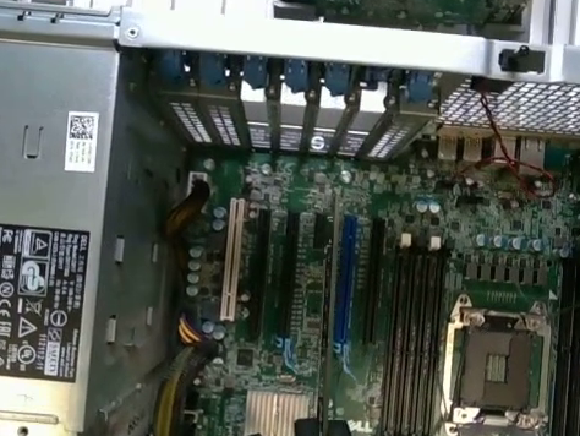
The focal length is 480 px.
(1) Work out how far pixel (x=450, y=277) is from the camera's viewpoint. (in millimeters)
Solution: 354 mm, roughly.
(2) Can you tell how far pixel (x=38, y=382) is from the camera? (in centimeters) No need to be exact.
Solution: Somewhere near 20 cm.
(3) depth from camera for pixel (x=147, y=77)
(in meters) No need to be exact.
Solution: Roughly 0.25 m from the viewpoint.
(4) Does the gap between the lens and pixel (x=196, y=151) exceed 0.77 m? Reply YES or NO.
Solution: NO
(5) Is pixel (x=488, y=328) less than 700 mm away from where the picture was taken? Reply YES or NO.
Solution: YES
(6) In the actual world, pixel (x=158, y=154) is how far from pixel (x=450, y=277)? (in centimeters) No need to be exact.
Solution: My estimate is 22 cm.
